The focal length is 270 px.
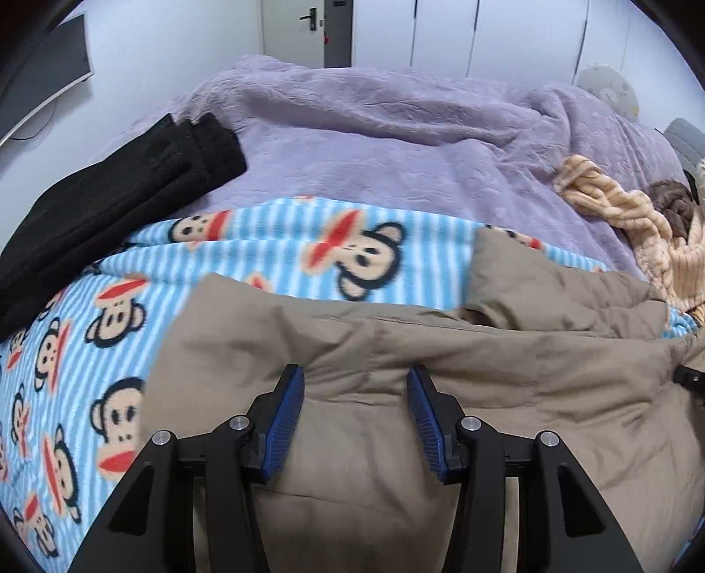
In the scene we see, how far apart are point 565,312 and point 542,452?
0.12 meters

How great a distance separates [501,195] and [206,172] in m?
0.33

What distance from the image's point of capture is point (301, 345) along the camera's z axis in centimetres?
13.3

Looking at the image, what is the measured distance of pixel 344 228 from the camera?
0.22 m

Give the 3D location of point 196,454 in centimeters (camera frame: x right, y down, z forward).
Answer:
(-4.8, 4.7, 6.2)

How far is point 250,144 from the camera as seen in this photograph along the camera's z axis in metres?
0.34

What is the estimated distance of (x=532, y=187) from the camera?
322mm

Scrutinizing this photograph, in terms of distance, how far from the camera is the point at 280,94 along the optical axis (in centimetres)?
32.5

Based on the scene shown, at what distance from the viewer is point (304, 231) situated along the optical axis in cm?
21.4

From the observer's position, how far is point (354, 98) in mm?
342

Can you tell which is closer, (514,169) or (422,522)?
(422,522)

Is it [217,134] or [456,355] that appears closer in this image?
[456,355]

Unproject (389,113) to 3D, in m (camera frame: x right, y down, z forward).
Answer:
(0.054, -0.292, 0.354)

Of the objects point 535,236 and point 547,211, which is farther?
point 547,211

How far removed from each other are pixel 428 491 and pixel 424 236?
0.615 ft

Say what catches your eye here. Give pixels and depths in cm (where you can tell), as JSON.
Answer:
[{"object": "purple bedspread", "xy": [397, 146], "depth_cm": 34.3}, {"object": "beige puffy jacket", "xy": [507, 397], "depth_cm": 12.1}, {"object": "cream striped throw", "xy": [617, 207]}, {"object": "black folded garment", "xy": [110, 190]}, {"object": "monkey-print striped blanket", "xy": [265, 247], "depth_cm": 20.2}]

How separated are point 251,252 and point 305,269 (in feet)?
0.15

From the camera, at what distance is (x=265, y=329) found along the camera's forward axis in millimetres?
136
